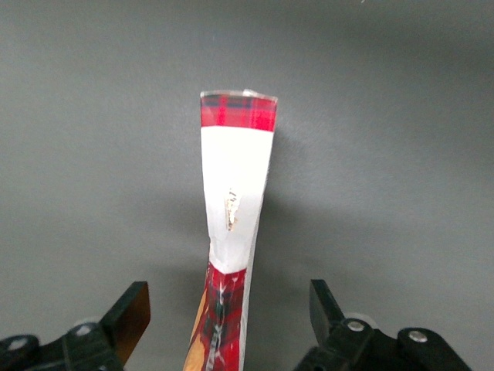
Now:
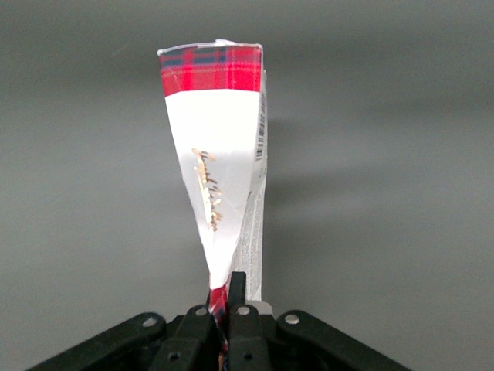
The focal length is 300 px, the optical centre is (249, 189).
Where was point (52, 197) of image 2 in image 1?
hidden
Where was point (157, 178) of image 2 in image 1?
[350, 178]
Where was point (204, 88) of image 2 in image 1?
moved
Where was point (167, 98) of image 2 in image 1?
moved
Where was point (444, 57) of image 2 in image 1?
out of view
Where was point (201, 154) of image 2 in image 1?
moved
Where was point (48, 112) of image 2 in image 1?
[250, 46]
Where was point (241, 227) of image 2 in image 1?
moved
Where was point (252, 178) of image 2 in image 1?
moved
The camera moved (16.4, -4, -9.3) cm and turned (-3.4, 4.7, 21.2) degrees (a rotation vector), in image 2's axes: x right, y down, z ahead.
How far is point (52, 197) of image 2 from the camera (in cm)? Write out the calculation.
Match in image 1: hidden, so can't triangulate
Estimated depth ≈ 35.4 cm
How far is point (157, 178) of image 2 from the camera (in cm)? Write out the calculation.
Match in image 1: (350, 178)
Lens distortion: small
Without the rotation = (350, 178) rotated by (3.4, -4.7, -21.2) degrees = (311, 130)
Disparity in x = 311 − 157 = 154 px
Pixels from centre = 311 − 249 = 62 px
Depth = (focal length × move right − pixels from centre × move ahead) ÷ disparity = (300 × 16.4 − 62 × (-9.3)) ÷ 154 = (4920 − (-576.6)) ÷ 154 = 5496.6 ÷ 154 = 35.7 cm
